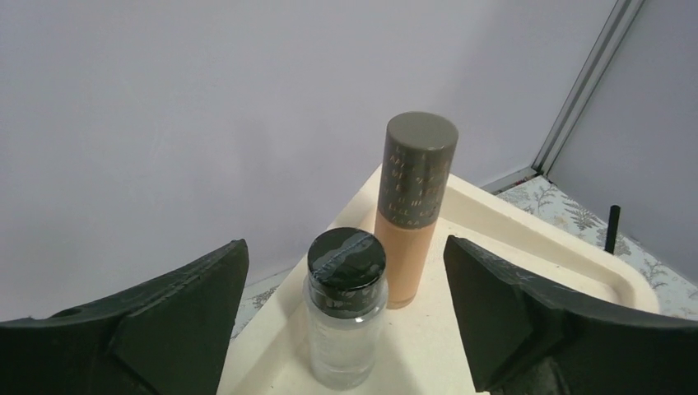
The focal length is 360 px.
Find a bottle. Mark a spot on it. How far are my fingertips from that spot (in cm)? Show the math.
Where the fingertips would meet: pixel (345, 246), depth: about 14.9 cm
Bottle: pixel (346, 329), depth: about 13.6 cm
Forward = object depth - fingertip depth = 13.6 - 14.9 = -1.3 cm
Right of the fingertips: about 0.1 cm
Down from the fingertips: about 3.1 cm
Total distance = sqrt(forward^2 + right^2 + down^2) = sqrt((-1.3)^2 + 0.1^2 + 3.1^2) = 3.4 cm
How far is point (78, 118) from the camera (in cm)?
26.8
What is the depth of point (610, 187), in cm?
65.8
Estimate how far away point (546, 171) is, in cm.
74.9
